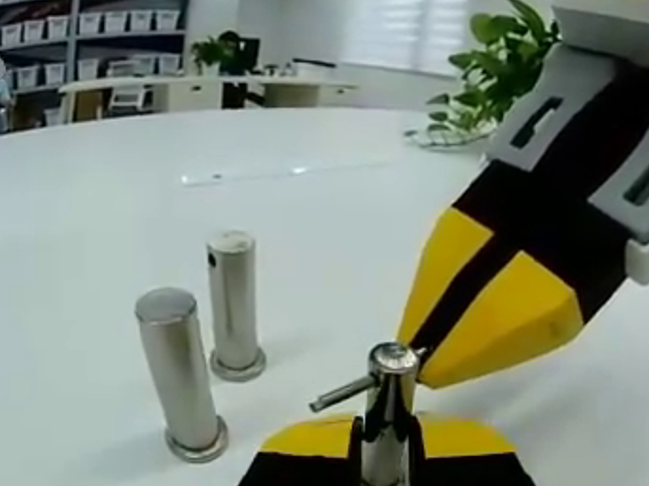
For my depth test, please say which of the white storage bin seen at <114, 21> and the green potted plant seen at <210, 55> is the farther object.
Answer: The white storage bin
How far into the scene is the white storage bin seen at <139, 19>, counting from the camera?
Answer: About 146.3 inches
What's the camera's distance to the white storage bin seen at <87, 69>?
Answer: About 140.0 inches
